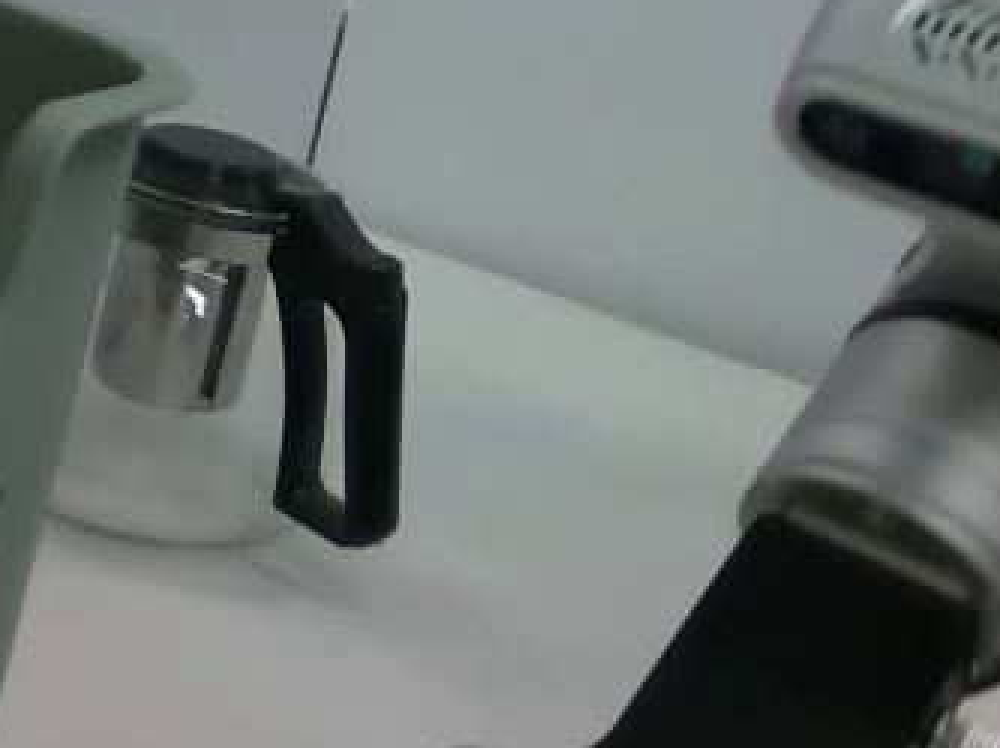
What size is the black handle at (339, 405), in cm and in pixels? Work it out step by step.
True span ≈ 10.8 cm
Endpoints: (339, 196), (339, 545)
Apparent span = 545 - 196 = 349 px
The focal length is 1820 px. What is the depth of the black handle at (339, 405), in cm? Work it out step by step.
Depth = focal length * true span / apparent span = 1820 * 10.8 / 349 = 56.3 cm
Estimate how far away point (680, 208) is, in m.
0.949
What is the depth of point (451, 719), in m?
0.519
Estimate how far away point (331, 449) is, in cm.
60.9
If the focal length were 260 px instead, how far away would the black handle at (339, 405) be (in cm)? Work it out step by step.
Depth = focal length * true span / apparent span = 260 * 10.8 / 349 = 8.0 cm
